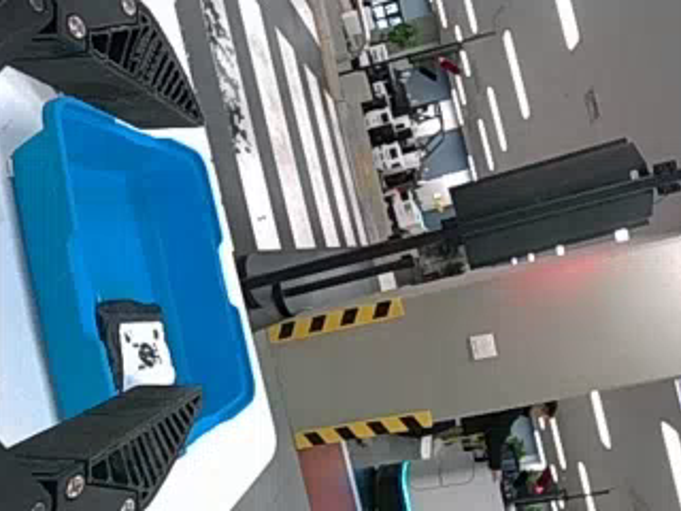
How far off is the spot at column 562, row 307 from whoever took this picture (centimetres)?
233
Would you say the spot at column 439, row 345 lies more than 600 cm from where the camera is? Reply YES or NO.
NO
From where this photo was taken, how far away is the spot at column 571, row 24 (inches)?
163
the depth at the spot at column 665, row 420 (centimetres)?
402
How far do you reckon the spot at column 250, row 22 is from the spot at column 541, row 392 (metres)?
3.28
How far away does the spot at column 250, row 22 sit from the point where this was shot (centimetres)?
355
